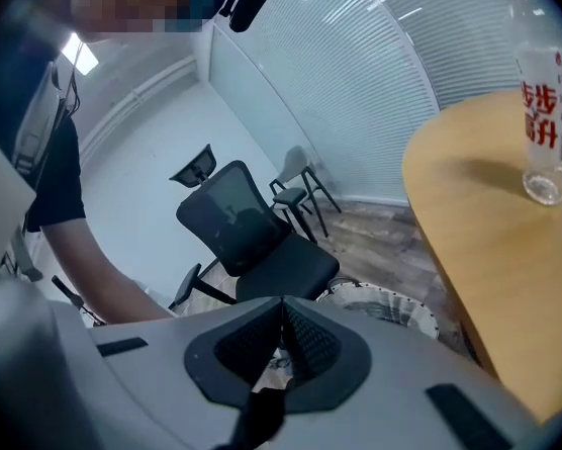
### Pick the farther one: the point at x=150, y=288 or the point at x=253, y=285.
the point at x=150, y=288

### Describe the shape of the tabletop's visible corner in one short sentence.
The corner of the tabletop is rounded.

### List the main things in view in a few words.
Office chair, second chair, table, bottle, round bin or basket, blinds, person's arm

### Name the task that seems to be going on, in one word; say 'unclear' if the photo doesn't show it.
Unclear

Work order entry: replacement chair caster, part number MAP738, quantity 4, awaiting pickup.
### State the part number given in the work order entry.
MAP738

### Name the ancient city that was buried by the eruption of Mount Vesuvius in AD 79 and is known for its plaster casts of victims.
Pompeii

